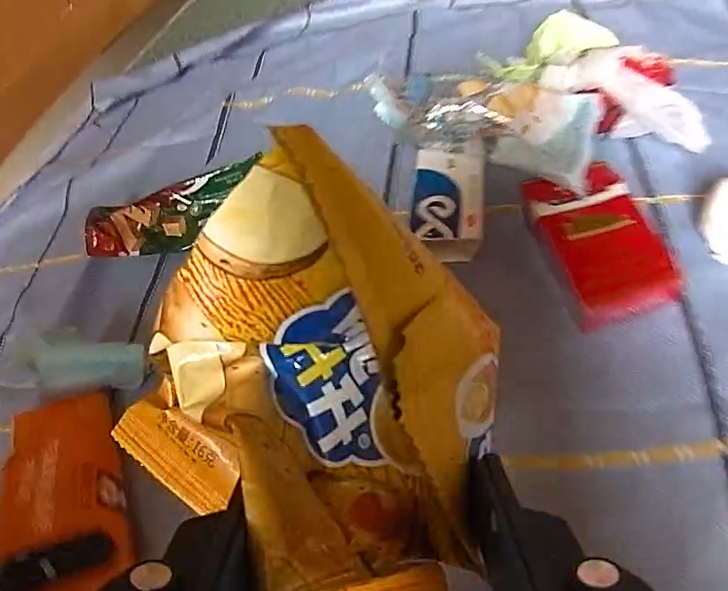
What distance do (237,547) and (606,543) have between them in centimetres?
17.2

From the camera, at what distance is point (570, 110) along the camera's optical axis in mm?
301

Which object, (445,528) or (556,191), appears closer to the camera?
(445,528)

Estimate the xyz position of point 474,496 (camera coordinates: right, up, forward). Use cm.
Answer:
(2.2, -3.9, 10.2)

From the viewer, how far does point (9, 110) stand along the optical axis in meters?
0.556

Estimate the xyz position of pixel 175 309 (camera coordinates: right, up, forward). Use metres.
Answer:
(-0.042, -0.003, 0.118)

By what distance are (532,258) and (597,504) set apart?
5.50 inches

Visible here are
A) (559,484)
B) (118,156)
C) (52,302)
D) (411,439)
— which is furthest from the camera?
(118,156)

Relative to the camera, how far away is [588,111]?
29.7 cm

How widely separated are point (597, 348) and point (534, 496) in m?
0.080

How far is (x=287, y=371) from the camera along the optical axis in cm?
10.9

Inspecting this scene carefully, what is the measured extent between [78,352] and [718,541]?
357 mm

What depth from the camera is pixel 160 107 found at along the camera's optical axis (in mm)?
544

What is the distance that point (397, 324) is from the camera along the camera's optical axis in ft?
0.345

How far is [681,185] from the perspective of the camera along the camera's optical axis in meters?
0.296

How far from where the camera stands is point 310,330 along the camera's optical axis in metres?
0.108

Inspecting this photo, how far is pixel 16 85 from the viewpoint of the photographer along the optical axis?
56.2cm

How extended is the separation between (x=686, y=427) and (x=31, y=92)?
75.5 centimetres

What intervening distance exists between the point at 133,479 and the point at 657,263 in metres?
0.299

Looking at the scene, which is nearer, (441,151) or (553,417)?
(553,417)

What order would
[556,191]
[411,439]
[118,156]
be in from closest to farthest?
[411,439], [556,191], [118,156]

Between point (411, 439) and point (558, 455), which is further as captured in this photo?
point (558, 455)

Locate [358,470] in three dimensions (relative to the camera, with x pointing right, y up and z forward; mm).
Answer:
(-1, -35, 107)
